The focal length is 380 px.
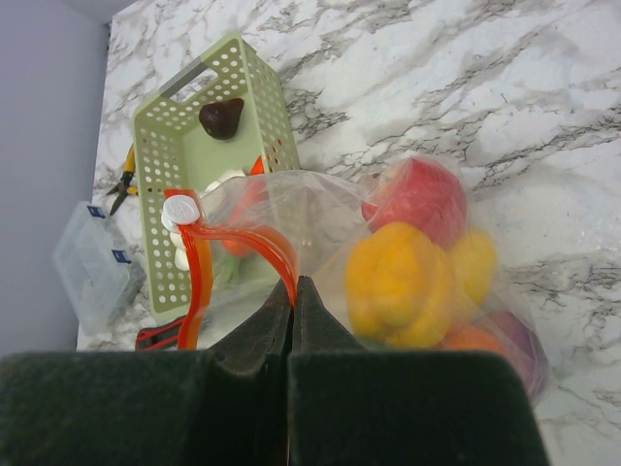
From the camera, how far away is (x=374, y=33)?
43.0 centimetres

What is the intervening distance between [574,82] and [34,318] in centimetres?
85.8

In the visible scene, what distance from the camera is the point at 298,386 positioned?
32 millimetres

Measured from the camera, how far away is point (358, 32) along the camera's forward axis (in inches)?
17.37

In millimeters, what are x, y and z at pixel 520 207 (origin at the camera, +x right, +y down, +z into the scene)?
(181, -24, 330)

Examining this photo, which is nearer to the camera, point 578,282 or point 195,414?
point 195,414

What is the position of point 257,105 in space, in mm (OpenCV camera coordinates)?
(-59, -138, 404)

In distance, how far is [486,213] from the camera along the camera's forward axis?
34.4 cm

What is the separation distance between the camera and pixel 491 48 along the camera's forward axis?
359mm

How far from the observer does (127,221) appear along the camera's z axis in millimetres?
649

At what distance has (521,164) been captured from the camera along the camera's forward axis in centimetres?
33.4

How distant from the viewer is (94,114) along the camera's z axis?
78.4 centimetres

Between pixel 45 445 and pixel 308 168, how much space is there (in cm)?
43.8

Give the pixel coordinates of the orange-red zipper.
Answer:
(193, 272)

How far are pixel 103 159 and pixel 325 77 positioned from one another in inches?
19.15

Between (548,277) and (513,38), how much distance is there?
220 mm

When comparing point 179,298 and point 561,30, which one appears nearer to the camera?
point 561,30

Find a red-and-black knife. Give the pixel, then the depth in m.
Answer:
(159, 335), 0.548 m

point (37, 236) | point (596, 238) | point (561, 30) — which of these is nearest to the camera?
point (596, 238)
